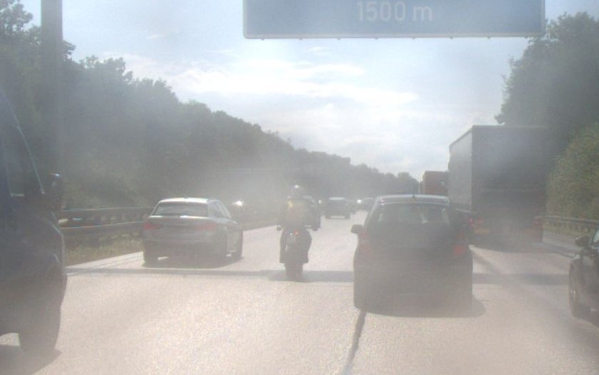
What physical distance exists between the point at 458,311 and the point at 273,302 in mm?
2835

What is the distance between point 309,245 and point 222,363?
11799 millimetres

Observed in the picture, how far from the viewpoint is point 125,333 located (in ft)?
43.5

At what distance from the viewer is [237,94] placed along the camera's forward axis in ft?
103

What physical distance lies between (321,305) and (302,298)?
122 centimetres

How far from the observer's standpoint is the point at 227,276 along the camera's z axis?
2276cm

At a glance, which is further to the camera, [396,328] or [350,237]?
[350,237]

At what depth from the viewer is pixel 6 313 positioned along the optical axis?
33.7ft

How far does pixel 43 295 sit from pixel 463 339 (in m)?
4.52

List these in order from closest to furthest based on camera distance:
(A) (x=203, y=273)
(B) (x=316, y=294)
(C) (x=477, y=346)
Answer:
(C) (x=477, y=346) → (B) (x=316, y=294) → (A) (x=203, y=273)

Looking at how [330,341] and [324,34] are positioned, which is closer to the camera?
[330,341]

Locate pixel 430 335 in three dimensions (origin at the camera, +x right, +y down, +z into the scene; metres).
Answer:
(1.52, 1.64, 13.29)

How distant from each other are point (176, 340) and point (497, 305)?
5.65m

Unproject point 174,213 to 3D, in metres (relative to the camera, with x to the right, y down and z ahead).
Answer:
(-2.75, 0.55, 26.19)

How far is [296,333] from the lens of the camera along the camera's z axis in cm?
1343

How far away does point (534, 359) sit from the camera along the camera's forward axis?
11253 millimetres

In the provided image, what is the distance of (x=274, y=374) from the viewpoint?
10.3 metres

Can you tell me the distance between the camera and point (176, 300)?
17883 mm

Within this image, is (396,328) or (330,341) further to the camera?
(396,328)

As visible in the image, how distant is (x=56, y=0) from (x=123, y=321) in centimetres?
1858

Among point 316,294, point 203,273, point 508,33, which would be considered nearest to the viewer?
point 316,294

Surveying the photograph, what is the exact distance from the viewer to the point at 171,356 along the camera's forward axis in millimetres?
11277

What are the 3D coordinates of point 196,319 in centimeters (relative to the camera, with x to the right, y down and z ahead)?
(-131, 162, 1511)
